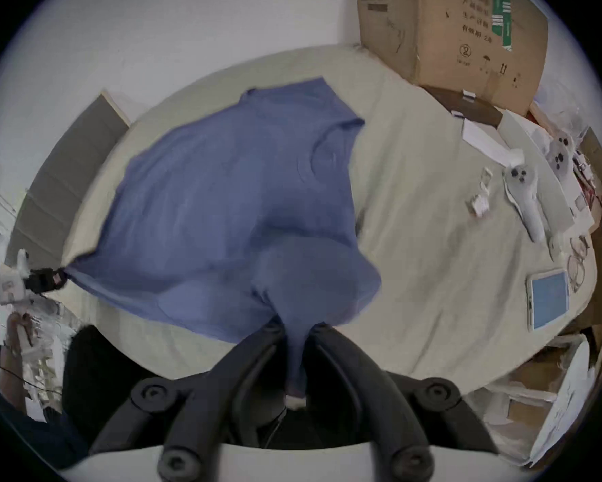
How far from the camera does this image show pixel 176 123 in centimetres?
44.9

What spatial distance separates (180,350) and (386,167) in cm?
36.1

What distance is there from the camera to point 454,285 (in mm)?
160

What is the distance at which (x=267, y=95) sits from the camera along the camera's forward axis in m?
0.353

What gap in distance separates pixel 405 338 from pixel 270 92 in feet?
1.680

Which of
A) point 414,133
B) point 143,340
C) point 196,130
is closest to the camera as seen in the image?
point 143,340

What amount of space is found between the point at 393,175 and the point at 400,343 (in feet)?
0.653

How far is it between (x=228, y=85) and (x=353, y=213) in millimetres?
655

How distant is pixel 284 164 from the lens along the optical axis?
10.21 inches

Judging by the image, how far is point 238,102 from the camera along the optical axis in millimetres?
375

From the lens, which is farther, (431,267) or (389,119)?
(389,119)

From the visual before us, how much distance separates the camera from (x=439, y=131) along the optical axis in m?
0.247

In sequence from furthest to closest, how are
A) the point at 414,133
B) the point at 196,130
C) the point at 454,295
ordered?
the point at 196,130
the point at 414,133
the point at 454,295

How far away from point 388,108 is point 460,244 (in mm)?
279

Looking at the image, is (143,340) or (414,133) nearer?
(143,340)

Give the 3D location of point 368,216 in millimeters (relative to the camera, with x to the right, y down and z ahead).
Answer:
(77, -27, 209)

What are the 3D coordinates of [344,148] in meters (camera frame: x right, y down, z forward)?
(0.065, -0.135, 0.258)

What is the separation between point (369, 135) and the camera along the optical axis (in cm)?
26.2

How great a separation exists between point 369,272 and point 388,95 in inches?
15.18

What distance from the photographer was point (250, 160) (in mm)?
275

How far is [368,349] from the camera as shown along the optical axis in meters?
0.158

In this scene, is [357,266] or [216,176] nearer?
[357,266]

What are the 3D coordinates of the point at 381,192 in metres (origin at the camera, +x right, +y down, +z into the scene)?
(0.098, -0.059, 0.218)
